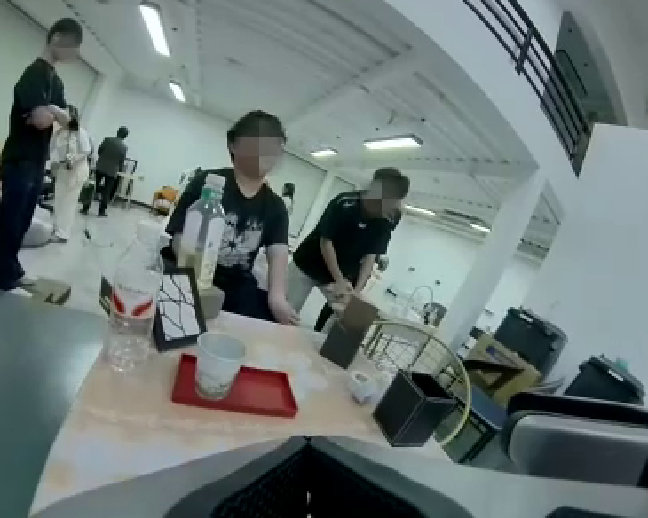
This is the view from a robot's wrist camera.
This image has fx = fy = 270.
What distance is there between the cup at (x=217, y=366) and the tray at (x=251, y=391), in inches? 4.1 in
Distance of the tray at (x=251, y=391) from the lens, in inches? 15.3 in
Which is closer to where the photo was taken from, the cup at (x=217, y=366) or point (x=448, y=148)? the cup at (x=217, y=366)
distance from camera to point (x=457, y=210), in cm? 484.7 cm
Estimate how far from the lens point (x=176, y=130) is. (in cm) 455.8 cm
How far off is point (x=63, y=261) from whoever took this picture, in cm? 215.9 cm
